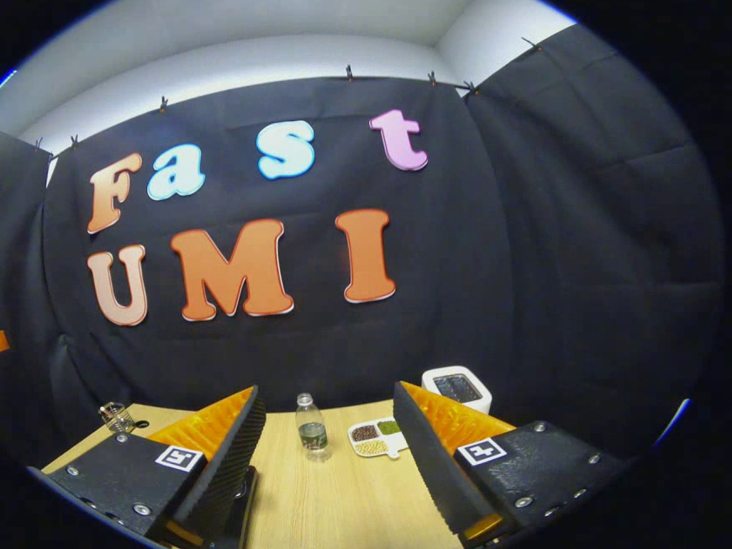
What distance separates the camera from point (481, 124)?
0.917 m

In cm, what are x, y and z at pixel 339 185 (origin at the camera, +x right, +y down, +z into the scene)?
(-7.1, -30.0, 75.6)

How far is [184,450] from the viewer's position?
53mm

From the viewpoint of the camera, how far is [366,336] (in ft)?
2.563

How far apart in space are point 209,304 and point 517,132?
1277mm

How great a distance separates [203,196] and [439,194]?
2.422 ft

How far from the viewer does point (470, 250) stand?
855mm

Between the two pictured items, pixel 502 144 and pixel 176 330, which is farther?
pixel 502 144

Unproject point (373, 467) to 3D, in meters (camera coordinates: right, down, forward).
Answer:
(0.038, 0.457, 0.429)

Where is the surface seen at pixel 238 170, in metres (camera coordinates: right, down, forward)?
(-0.368, -0.356, 0.676)

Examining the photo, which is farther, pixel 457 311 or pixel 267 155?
pixel 457 311

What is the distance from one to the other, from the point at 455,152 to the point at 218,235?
86.2cm

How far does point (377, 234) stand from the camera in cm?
78.6

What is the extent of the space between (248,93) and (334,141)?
393 mm

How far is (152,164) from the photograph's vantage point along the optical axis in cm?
59.0

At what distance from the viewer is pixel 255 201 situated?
2.272 ft

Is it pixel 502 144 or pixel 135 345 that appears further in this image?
pixel 502 144

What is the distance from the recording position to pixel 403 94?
82.3cm

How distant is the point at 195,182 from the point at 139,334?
22.29 inches

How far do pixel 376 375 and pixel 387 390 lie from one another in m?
0.079

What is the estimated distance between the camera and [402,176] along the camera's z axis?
80.7 centimetres
